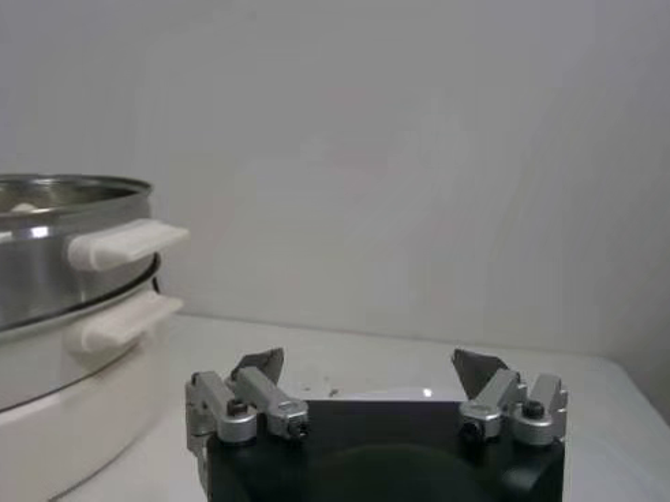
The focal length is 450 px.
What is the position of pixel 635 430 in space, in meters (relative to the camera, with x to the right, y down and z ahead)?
(0.294, 0.176, 0.424)

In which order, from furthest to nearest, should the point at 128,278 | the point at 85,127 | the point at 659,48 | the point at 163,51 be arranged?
1. the point at 85,127
2. the point at 163,51
3. the point at 659,48
4. the point at 128,278

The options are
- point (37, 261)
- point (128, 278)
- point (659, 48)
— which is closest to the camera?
point (37, 261)

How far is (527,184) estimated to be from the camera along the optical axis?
1.736 feet

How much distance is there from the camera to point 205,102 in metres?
0.61

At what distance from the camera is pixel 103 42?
2.053ft

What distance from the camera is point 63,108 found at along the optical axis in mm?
664

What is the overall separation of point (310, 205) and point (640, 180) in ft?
1.31

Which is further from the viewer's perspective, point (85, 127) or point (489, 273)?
point (85, 127)

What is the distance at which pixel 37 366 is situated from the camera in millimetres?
306

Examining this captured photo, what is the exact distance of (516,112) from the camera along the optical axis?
51.3 centimetres

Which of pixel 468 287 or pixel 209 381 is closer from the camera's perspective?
pixel 209 381

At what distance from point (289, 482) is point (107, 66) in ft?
2.21

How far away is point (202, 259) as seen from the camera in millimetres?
661

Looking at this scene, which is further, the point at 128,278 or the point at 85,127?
the point at 85,127

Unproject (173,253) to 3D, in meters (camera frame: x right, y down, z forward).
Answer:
(-0.239, 0.003, 0.670)

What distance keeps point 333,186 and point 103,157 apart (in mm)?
353

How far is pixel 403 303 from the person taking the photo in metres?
0.60

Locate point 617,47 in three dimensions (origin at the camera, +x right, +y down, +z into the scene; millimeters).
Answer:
(308, -222, 473)

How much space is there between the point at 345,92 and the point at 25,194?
385 mm

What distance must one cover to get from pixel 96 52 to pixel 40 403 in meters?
0.52

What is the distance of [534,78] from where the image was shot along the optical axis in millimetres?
500

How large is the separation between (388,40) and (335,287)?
0.32 m
